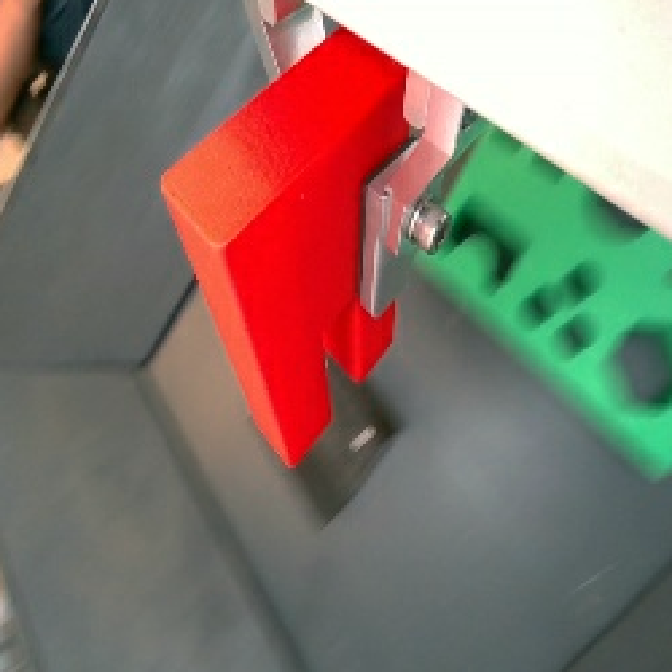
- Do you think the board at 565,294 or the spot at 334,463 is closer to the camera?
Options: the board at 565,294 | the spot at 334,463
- the board at 565,294
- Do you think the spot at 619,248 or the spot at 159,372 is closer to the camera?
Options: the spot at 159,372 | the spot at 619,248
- the spot at 619,248
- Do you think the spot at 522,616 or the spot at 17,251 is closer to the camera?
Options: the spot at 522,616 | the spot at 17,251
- the spot at 522,616
